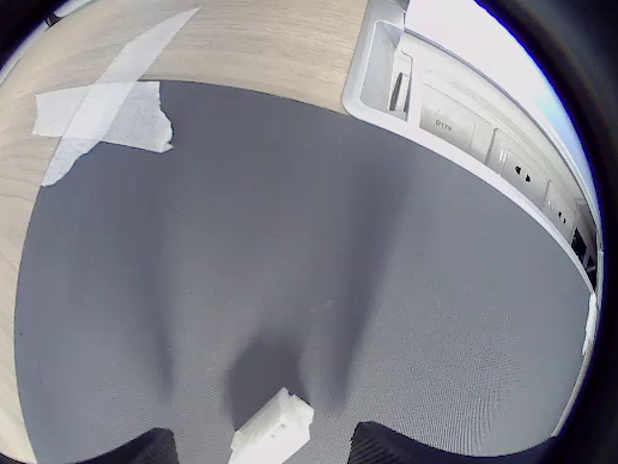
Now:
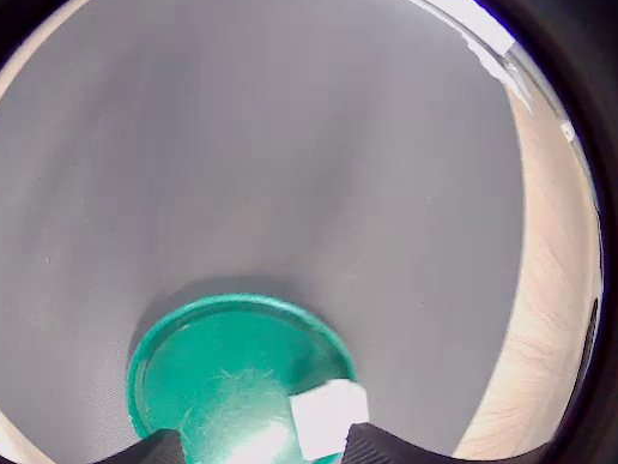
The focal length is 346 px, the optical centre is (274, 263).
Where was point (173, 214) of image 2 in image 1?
out of view
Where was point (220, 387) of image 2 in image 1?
out of view
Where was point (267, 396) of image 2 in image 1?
out of view
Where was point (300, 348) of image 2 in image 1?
out of view
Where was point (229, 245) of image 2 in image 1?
out of view
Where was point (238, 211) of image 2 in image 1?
out of view
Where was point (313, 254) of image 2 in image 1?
out of view
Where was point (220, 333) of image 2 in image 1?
out of view
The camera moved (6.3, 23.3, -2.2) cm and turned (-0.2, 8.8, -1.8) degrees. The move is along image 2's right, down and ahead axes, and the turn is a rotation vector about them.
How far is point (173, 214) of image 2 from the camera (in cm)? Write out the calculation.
In image 1: out of view, so can't triangulate
Depth ≈ 11.3 cm
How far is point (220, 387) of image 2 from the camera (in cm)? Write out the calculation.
In image 1: out of view, so can't triangulate
Depth ≈ 11.1 cm
